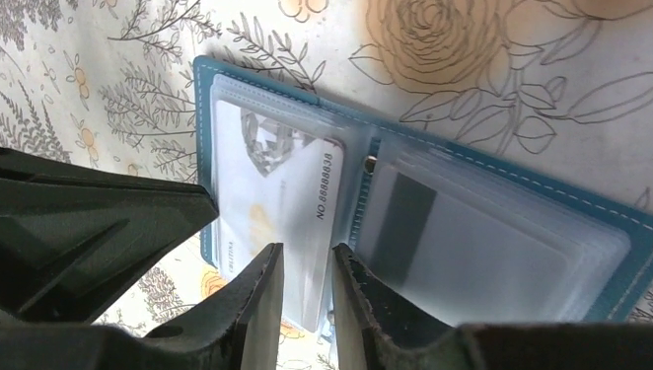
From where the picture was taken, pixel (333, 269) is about 0.139 metres away.
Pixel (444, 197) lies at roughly 0.122 metres from the camera.
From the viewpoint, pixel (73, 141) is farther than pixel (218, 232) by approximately 0.070 metres.
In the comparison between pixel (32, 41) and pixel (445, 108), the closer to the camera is pixel (445, 108).
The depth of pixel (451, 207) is 0.121 metres.
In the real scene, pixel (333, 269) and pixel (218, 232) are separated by 0.070 metres, point to point.
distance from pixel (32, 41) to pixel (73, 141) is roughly 0.061 metres
